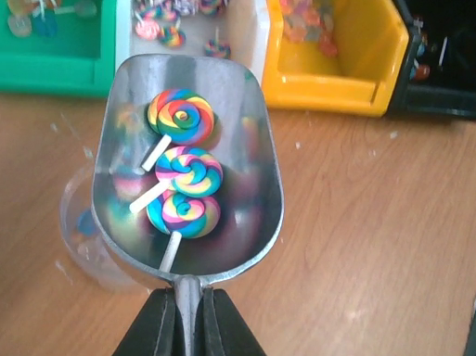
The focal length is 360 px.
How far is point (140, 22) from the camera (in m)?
0.367
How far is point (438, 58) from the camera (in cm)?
39.7
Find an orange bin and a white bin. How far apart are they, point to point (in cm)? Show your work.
Orange bin: at (351, 82), depth ≈ 31.4 cm
White bin: at (243, 26), depth ≈ 32.4 cm
Gap across the image ≈ 10.6 cm
Depth gap = 32.4 - 31.4 = 1.0 cm
Straight-line distance = √(gap across the image² + depth gap²) = √(10.6² + 1.0²) = 10.6 cm
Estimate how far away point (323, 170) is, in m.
0.324
